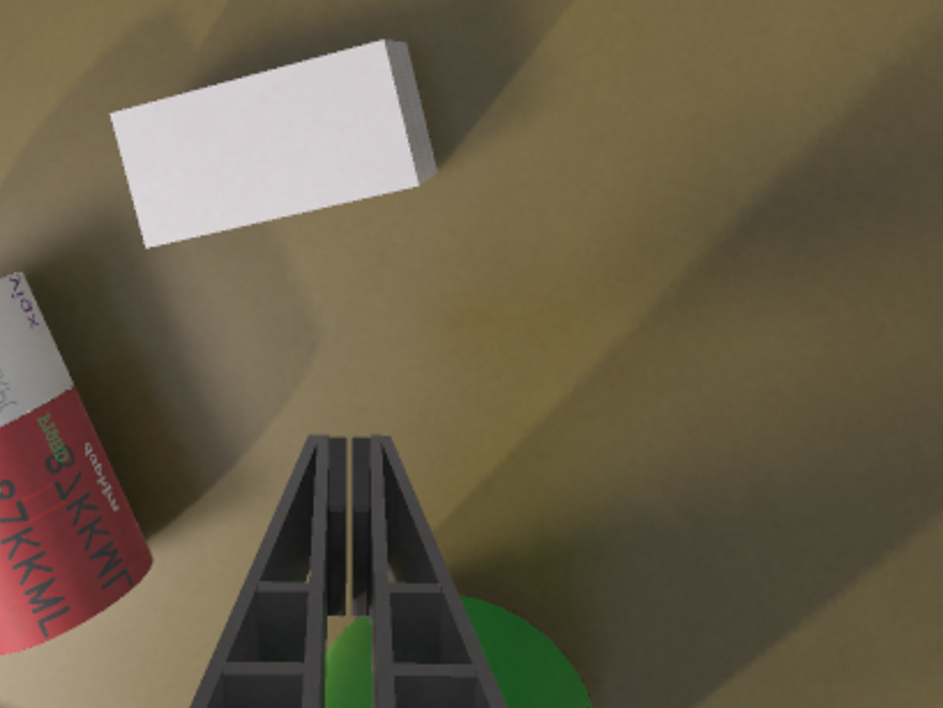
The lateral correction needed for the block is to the left.
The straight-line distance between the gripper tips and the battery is 6.9 cm.
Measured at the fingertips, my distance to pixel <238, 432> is 6.2 cm.
